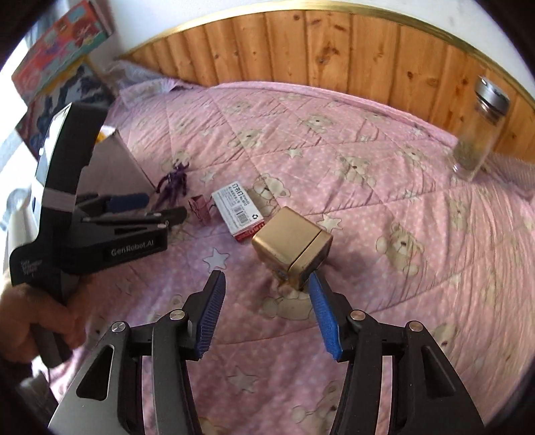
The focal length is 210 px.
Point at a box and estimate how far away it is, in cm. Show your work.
Location: (242, 218)
Edge pixels: (223, 219), (252, 202)
Span in the image = sqrt((252 - 223)^2 + (219 - 202)^2) = 34 px
Real span ≈ 3.7 cm
Depth = focal length * real span / span in the image = 210 * 3.7 / 34 = 22.9 cm
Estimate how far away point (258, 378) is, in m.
0.141
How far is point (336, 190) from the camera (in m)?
0.239
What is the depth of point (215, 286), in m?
0.102
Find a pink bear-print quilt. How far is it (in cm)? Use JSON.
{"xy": [430, 247], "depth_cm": 18.0}
